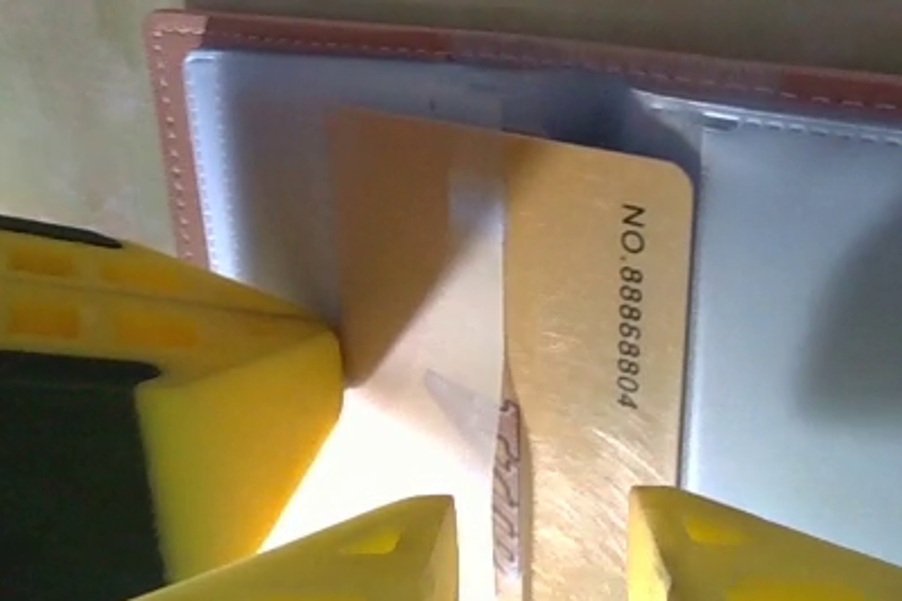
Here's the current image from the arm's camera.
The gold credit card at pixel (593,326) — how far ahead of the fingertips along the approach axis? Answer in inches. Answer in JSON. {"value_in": 0.7}
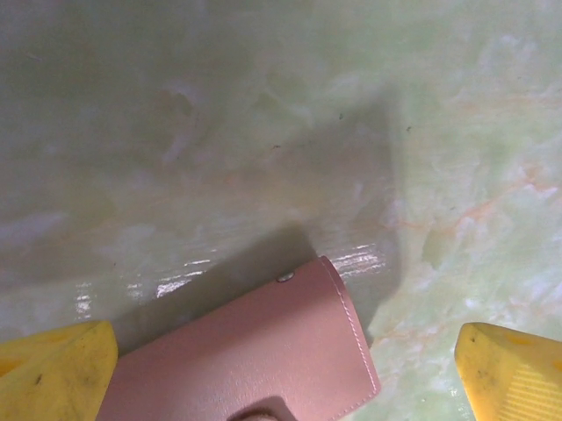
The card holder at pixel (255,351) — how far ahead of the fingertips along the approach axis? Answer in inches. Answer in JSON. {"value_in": 0.2}
